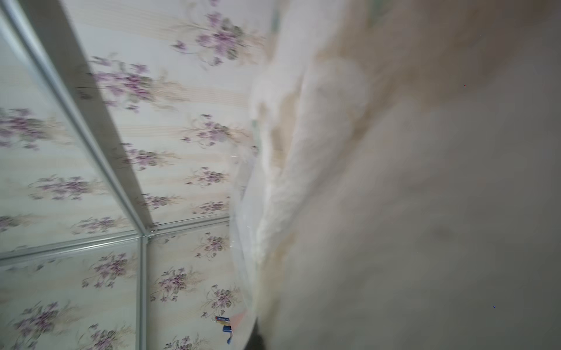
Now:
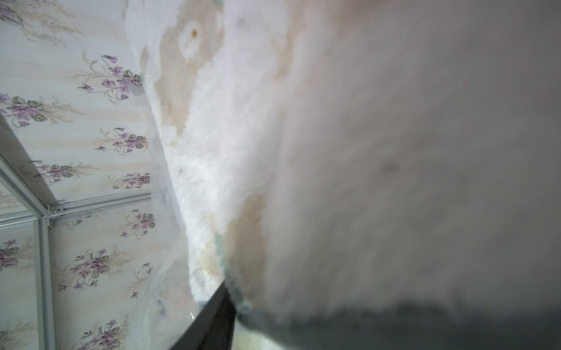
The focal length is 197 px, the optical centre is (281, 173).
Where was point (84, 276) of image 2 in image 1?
[168, 290]
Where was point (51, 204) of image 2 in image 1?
[150, 225]
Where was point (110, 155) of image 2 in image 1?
[194, 188]
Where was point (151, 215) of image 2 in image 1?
[219, 239]
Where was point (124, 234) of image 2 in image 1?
[198, 254]
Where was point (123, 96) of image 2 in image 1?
[211, 143]
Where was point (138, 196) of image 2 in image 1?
[211, 220]
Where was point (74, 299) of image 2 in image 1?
[160, 311]
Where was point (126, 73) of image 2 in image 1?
[216, 125]
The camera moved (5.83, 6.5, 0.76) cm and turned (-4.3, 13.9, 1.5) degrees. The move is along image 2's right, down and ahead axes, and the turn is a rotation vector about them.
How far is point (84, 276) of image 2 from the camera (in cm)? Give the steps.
Match in image 1: (168, 290)
Lens distortion: small, but non-square pixels can throw off triangulation
Estimated depth ≈ 67.0 cm
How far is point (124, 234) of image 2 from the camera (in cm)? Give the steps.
Match in image 1: (198, 254)
Lens distortion: small
With the camera's turn undone = (198, 254) rotated by (4.3, -13.9, -1.5) degrees = (140, 250)
Disparity in x = 140 - 124 = 16 px
Pixels from centre = 140 - 281 = -141 px
Depth = (focal length × move right - pixels from centre × move ahead) / disparity = (197 × 5.83 - (-141) × 0.76) / 16 = (1148.51 - (-107.16)) / 16 = 1255.67 / 16 = 78.5 cm
